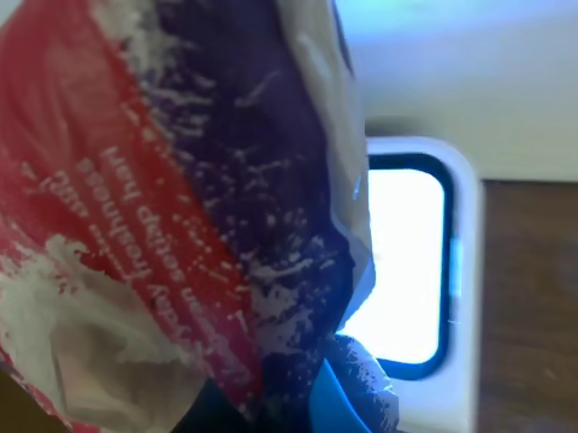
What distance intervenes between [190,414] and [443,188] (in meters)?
0.124

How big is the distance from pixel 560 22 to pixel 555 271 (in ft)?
0.398

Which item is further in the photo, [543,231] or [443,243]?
[543,231]

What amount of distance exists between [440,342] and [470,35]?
0.385 feet

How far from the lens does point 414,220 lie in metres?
0.155

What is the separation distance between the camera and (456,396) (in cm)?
14.7

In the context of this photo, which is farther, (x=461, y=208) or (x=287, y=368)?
(x=461, y=208)

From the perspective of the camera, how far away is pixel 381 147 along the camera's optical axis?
16.1 cm

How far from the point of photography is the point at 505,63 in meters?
0.163

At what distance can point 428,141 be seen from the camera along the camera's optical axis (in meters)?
0.156

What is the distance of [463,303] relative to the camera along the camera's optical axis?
0.145m

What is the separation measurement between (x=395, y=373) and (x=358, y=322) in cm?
2.3

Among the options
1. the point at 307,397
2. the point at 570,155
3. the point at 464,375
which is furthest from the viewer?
the point at 570,155

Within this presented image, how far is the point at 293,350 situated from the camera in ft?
0.240

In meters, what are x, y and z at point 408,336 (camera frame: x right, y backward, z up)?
(0.046, -0.152, -0.046)

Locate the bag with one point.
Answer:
(124, 206)

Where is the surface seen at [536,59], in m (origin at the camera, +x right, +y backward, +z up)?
(0.097, -0.158, 0.062)

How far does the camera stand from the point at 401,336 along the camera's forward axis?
0.503ft
